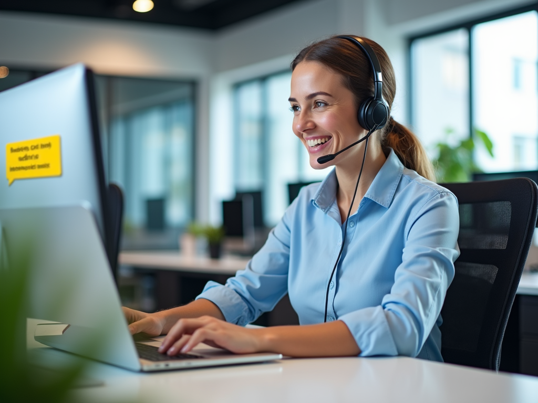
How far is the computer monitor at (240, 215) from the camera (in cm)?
400.4
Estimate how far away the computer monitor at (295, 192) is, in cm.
311.7
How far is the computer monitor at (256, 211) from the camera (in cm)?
419.9
